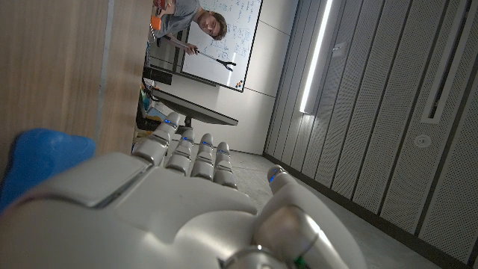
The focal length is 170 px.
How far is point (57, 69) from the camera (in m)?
0.16
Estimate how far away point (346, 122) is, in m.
1.53
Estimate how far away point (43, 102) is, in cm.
14.8
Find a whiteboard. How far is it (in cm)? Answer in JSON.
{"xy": [231, 49], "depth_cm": 203.6}
